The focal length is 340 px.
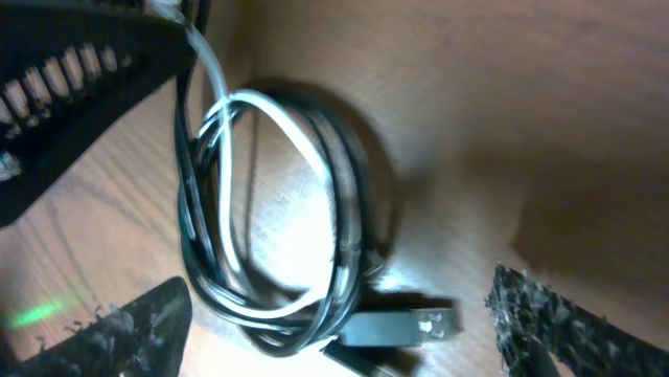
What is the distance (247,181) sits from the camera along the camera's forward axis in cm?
15.0

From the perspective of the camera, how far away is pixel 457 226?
115 mm

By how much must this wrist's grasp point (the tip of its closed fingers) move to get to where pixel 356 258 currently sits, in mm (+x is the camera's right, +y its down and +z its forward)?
(9, -9, 27)

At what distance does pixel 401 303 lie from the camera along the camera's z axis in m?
0.126

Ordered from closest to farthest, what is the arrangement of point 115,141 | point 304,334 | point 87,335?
point 87,335
point 304,334
point 115,141

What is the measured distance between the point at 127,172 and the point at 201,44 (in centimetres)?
8.4

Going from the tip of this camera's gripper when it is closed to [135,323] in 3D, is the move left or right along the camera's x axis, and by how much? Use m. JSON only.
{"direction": "left", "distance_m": 0.040}

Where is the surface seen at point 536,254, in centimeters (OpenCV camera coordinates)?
(6.4, 2.1, 10.6)

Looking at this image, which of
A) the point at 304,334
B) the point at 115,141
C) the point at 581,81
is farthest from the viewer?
the point at 115,141

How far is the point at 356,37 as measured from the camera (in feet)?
0.400

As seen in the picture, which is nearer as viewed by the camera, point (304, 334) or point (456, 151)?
point (456, 151)

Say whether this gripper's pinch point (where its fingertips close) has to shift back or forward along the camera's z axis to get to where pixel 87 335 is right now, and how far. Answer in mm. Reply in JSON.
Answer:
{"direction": "back", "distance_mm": 33}

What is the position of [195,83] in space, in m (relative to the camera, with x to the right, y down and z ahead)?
(-0.062, -0.048, 0.156)

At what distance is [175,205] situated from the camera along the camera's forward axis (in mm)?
171

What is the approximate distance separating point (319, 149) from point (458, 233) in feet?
0.191

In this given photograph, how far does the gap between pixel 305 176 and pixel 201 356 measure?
11.6 centimetres

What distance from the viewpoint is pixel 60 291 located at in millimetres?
227

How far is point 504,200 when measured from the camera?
108 mm

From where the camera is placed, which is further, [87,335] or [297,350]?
[297,350]

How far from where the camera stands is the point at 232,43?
0.475 ft

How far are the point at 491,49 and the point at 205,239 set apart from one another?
136mm

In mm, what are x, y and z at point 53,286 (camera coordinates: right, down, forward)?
(-190, 68, 230)

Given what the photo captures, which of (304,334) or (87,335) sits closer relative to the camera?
(87,335)

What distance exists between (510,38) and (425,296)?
8.9 cm

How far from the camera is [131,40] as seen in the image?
3.86 inches

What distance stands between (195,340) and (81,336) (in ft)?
0.424

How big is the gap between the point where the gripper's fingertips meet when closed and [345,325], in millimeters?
39
